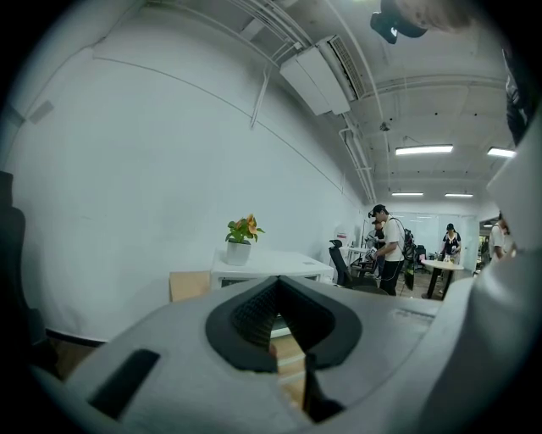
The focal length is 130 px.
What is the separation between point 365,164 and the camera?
2.34 meters

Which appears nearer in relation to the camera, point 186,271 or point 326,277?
point 326,277

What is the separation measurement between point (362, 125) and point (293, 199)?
2.67 m

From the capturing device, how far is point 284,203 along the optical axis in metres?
1.41

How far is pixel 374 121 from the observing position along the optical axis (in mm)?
1969

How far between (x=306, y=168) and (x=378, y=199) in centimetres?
475.2

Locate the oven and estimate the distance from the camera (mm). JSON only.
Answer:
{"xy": [271, 264], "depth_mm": 406}

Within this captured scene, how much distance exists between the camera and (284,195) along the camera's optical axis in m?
1.41

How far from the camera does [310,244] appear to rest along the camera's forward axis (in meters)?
1.85

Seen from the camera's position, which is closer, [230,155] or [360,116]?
[230,155]

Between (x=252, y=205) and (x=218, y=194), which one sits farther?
(x=252, y=205)

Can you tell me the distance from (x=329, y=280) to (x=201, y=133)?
1.18 m

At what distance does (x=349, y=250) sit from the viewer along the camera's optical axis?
2.82 metres

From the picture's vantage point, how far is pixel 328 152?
221.4 centimetres

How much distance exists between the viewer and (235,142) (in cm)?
97.9

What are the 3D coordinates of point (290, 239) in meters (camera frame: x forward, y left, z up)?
(1.509, -0.199, -0.290)

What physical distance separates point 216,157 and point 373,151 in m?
4.14

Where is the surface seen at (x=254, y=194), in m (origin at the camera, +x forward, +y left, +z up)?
(1.140, 0.172, 0.190)
